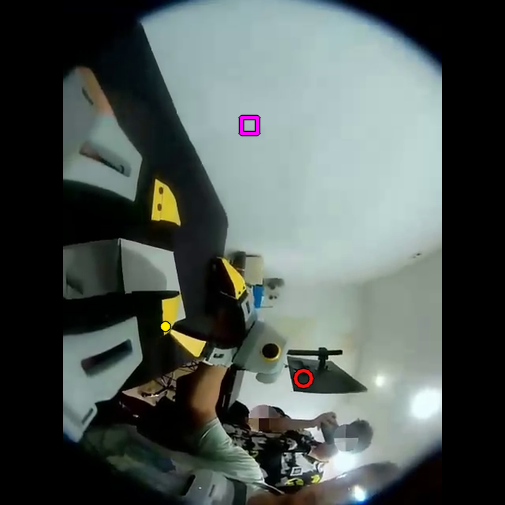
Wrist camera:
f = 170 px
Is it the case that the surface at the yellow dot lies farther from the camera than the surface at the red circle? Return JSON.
{"value": false}
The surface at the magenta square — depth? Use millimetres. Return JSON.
{"value_mm": 365}
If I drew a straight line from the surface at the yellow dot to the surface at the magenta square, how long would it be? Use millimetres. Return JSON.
{"value_mm": 493}
